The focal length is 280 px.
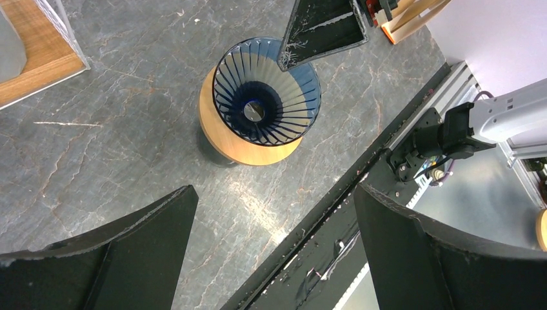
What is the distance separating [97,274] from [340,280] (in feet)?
1.534

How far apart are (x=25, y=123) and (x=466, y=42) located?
2.916 ft

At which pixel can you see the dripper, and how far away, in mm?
(263, 103), 313 mm

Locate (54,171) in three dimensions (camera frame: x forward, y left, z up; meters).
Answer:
(0.328, 0.266, -0.019)

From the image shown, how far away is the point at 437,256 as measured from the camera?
73 mm

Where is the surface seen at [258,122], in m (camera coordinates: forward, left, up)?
(0.302, 0.021, 0.036)

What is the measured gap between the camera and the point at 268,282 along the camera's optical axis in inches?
16.68

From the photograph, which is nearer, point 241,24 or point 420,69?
point 241,24

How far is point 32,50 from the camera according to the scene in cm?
32.4

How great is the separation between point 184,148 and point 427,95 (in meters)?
0.562

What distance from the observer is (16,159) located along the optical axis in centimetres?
31.5

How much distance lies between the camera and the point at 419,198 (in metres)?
0.582

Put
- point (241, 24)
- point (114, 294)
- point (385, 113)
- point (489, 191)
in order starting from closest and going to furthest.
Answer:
1. point (114, 294)
2. point (241, 24)
3. point (385, 113)
4. point (489, 191)

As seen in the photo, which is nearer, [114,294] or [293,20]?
[114,294]

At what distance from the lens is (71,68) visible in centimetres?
33.7

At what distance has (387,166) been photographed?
55.5 centimetres

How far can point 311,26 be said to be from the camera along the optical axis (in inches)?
8.37

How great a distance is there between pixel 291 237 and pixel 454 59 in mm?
658
